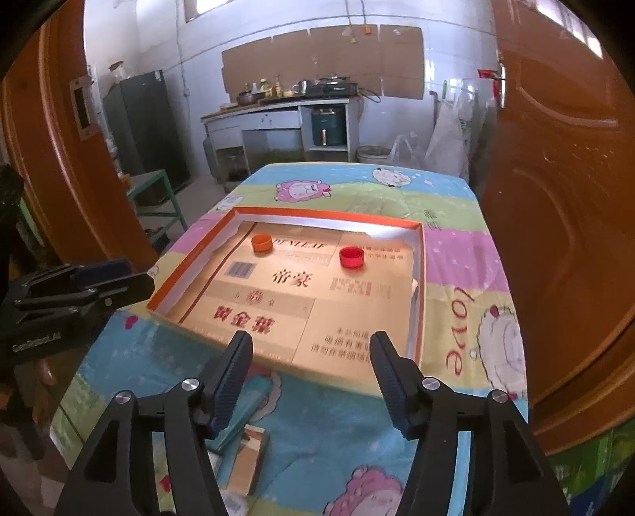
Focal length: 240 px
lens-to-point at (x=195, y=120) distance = 2130 mm.
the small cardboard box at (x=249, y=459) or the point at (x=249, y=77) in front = The small cardboard box at (x=249, y=459).
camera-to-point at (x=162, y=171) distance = 1292 mm.
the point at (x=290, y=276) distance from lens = 296 mm.
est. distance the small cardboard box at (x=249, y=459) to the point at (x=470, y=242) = 390 mm.
